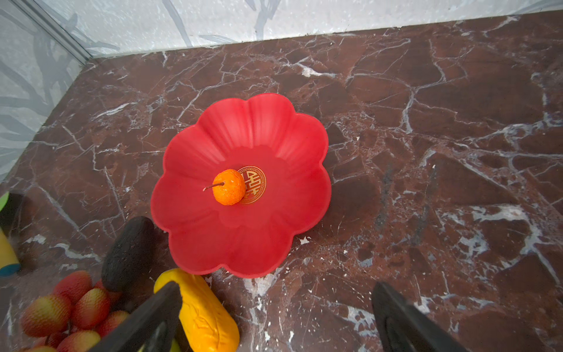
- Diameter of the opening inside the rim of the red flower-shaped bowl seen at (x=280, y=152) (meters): 0.234 metres
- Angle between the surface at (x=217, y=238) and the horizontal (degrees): 42°
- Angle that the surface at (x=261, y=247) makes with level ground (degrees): 41°
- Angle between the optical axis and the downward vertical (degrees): 27°
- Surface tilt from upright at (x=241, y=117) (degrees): 44°
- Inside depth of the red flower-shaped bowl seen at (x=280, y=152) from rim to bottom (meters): 0.049 metres
